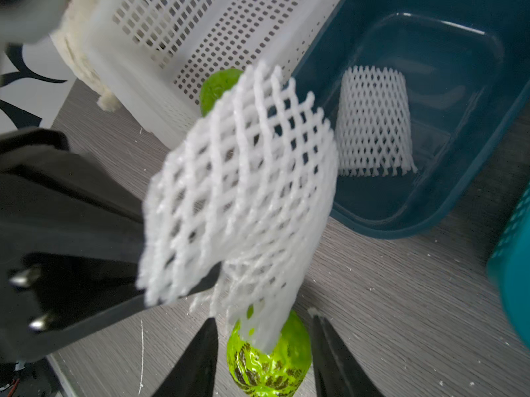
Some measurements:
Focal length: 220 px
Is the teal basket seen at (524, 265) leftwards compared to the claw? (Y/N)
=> N
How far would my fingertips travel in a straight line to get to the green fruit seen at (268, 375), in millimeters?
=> 102mm
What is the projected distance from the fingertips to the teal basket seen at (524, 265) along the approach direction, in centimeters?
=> 1.8cm
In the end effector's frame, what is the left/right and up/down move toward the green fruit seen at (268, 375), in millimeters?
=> 2mm left, then 97mm down
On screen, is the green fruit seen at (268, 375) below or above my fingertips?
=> below
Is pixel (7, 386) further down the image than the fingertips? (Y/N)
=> Y
